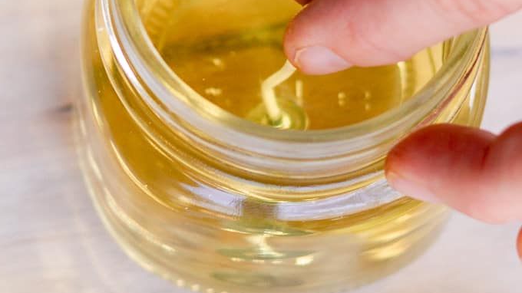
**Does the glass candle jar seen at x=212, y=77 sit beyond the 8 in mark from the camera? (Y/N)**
Y

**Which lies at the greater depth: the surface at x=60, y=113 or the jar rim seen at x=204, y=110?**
The surface at x=60, y=113 is further away.

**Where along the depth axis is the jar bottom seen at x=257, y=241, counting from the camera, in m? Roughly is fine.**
The depth is 0.33 m.

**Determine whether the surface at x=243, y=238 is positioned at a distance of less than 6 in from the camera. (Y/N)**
N

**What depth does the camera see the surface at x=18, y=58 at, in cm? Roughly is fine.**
Close to 38 cm.

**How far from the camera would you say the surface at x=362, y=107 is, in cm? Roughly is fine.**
36 cm or so.

